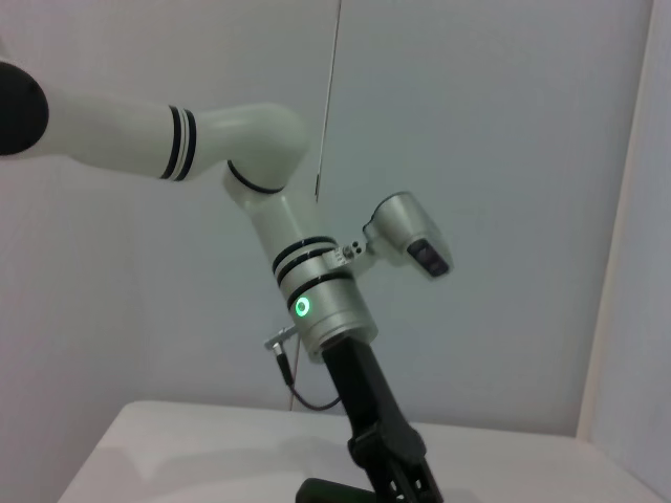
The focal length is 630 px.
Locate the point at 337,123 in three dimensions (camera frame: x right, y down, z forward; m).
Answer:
(-0.006, -0.154, 0.750)

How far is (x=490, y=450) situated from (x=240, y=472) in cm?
30.0

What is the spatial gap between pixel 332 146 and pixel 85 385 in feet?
1.336

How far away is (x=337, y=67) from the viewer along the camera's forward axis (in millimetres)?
740

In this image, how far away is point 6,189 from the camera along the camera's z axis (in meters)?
0.711

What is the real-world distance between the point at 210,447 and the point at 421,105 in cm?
45.2

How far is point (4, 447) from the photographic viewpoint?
0.762m

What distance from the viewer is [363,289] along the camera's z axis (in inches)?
30.89

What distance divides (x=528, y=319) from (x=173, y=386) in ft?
1.478

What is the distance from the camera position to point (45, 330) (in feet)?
2.437

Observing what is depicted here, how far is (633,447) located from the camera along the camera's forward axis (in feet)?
2.344

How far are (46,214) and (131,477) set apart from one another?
31.9cm

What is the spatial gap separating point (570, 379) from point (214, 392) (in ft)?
1.490

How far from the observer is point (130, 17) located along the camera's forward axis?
2.335 feet

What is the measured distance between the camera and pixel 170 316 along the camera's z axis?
0.753 meters

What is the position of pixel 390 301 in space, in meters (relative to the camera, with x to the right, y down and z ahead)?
(0.060, 0.060, 0.790)

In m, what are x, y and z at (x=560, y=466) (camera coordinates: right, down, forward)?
(0.243, 0.238, 0.714)

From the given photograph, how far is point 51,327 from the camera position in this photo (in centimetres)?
74.3
